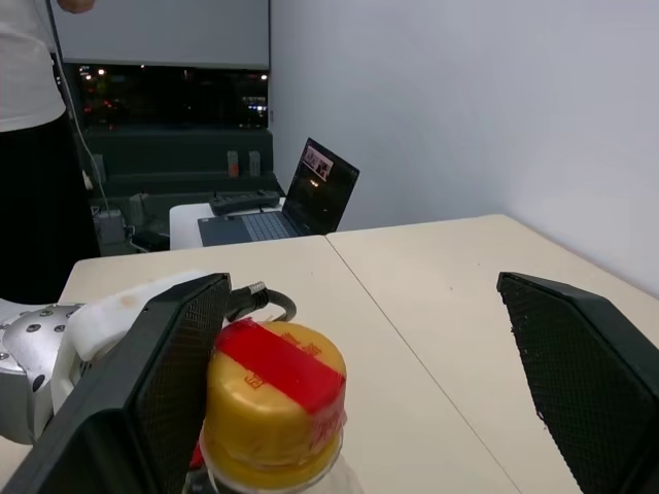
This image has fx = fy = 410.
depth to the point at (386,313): 516 mm
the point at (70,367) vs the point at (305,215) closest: The point at (70,367)
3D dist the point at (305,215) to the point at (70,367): 905 mm
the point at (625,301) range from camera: 579 mm
